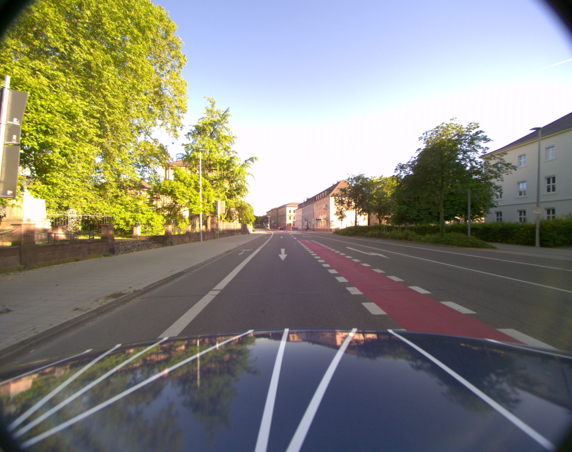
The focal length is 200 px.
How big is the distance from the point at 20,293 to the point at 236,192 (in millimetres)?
27304

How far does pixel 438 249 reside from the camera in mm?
13963

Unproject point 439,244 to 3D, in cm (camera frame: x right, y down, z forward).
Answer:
(1236, 129, 1633)

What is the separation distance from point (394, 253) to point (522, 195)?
3342 centimetres

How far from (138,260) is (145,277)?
11.2ft

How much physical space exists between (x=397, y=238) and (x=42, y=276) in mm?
25874

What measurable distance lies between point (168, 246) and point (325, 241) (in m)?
13.7

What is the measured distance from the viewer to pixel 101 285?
5431mm

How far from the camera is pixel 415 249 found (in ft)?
44.7

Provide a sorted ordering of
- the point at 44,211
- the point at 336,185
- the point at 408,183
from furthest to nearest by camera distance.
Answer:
1. the point at 336,185
2. the point at 408,183
3. the point at 44,211

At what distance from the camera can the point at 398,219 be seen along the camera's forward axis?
31.5 m

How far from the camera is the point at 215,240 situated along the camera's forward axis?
21.4 m

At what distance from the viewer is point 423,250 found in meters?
13.2

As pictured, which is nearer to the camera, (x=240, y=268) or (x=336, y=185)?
(x=240, y=268)

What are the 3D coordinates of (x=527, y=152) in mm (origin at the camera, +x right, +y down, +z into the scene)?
(33829, -10569, 28236)

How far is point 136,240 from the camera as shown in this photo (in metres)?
14.1

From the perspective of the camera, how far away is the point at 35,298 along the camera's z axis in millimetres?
4450

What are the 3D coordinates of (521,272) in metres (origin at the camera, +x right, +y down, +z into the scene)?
(7.96, 1.51, 6.81)

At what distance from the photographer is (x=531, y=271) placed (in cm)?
716

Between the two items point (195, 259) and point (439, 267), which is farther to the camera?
point (195, 259)

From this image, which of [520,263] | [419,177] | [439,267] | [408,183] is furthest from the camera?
[408,183]

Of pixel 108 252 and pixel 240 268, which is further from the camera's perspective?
pixel 108 252

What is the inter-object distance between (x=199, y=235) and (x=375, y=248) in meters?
15.4
